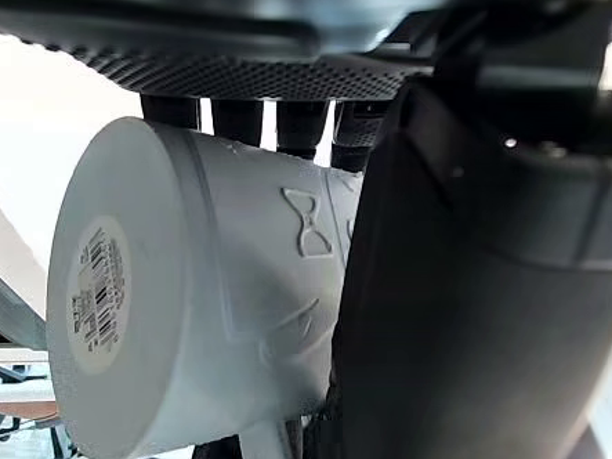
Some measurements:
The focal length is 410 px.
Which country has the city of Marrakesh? Morocco
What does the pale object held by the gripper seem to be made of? It seems to be made of glazed ceramic or smooth plastic.
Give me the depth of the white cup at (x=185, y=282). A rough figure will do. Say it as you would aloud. Seven centimetres
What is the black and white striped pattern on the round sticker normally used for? Scanning to identify a product
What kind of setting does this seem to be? Indoors, near a bright white surface
